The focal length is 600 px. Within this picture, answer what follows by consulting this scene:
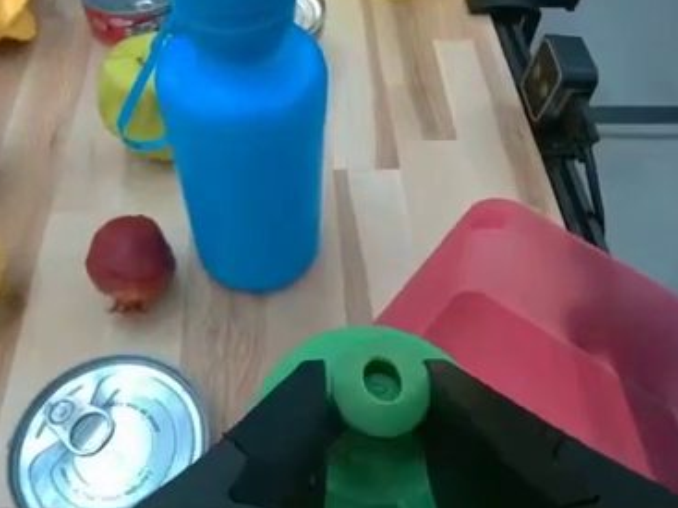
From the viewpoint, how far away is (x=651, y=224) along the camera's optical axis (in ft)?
4.788

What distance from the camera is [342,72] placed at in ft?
1.506

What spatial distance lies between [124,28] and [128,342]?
256 mm

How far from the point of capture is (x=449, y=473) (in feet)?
0.286

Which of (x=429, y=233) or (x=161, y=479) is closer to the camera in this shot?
(x=161, y=479)

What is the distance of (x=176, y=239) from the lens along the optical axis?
14.33 inches

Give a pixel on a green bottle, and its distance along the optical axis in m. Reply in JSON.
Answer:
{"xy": [370, 442], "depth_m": 0.101}

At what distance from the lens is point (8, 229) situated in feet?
1.183

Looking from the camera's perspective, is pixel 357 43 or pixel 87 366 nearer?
pixel 87 366

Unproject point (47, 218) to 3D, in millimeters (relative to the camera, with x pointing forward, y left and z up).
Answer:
(367, 181, 22)

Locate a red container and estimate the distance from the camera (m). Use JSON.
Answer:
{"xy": [619, 359], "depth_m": 0.316}

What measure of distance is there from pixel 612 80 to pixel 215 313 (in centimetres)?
175.6

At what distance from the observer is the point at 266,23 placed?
0.218 m

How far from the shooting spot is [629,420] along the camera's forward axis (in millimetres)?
312

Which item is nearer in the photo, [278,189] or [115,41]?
[278,189]

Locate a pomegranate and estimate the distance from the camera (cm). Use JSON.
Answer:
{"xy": [130, 261], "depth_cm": 30.6}

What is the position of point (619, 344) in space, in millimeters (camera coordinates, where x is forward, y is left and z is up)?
(310, -145, -47)

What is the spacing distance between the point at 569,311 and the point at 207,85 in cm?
21.6

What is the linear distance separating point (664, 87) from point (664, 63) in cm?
11.4

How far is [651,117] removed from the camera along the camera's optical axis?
1680mm
